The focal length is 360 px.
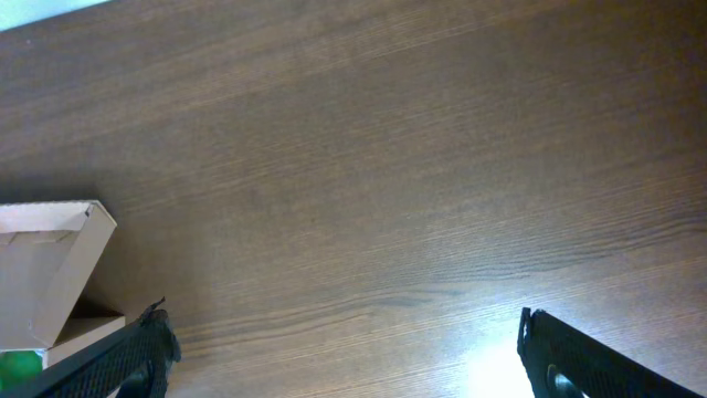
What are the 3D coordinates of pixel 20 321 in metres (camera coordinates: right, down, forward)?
(-0.294, 0.110, 0.317)

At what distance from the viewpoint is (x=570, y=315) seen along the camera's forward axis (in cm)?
38.6

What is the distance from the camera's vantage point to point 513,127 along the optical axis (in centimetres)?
39.4

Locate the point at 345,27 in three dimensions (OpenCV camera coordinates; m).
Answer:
(-0.006, -0.193, 0.404)

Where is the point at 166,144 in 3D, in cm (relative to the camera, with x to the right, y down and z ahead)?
(-21.1, -6.1, 40.9)

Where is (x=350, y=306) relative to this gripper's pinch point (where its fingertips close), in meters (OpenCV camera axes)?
(0.001, 0.085, 0.301)

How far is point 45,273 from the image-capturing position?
0.352m

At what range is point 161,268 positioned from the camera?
405 millimetres

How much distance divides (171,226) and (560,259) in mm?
434

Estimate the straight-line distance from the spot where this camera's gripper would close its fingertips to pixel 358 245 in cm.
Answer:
30.3

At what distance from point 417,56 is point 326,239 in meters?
0.227

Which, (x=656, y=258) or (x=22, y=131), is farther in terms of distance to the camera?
(x=22, y=131)

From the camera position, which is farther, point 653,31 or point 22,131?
point 22,131

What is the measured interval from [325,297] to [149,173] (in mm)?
246

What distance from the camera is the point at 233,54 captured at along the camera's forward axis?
0.408 metres

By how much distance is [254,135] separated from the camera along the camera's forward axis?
405mm

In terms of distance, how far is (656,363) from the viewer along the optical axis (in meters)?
0.381

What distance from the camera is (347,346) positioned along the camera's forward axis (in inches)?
15.53

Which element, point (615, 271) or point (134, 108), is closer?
point (615, 271)

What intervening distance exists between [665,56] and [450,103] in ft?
0.788

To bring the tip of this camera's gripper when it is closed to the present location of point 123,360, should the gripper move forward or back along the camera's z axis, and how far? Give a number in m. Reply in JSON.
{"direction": "back", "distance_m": 0.020}

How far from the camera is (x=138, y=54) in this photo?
0.413 meters

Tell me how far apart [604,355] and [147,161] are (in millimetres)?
447

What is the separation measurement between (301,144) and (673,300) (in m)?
0.438

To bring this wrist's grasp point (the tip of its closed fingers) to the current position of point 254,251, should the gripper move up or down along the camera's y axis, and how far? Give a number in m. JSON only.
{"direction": "down", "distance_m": 0.025}
